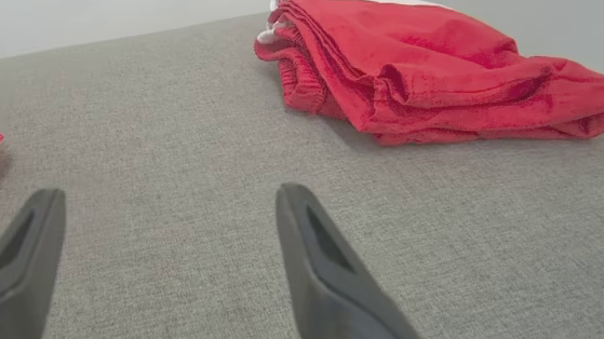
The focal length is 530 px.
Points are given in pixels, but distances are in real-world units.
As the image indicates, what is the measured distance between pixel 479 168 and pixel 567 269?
0.067 metres

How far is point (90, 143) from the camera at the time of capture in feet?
0.929

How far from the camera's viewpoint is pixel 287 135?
0.300 metres

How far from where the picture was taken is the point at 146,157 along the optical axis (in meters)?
0.275

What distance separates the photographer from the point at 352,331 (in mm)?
78

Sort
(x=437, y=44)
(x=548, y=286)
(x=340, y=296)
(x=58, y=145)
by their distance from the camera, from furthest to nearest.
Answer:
(x=437, y=44)
(x=58, y=145)
(x=548, y=286)
(x=340, y=296)

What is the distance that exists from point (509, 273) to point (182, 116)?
19.1cm

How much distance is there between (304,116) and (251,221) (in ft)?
0.322

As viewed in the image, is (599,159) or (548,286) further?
(599,159)

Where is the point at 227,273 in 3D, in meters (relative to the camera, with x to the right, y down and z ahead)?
(-0.031, 0.043, 0.216)

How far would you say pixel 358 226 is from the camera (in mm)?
245

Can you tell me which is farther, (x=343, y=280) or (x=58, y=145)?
(x=58, y=145)

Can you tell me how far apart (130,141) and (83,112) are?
0.172ft

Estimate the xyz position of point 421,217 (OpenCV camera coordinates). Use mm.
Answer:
(53, 22, 254)

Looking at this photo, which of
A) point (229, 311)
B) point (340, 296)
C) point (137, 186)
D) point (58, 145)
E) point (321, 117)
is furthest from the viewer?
point (321, 117)

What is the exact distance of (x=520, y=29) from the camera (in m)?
0.825

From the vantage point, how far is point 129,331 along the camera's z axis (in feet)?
0.622

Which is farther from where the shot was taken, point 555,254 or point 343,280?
point 555,254

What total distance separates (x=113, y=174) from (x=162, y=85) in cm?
10.6

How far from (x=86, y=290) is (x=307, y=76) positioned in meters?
0.172

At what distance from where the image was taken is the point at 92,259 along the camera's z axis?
214 mm

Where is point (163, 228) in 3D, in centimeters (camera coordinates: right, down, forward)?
(-6.2, 2.7, 23.2)

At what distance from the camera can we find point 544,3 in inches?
32.20
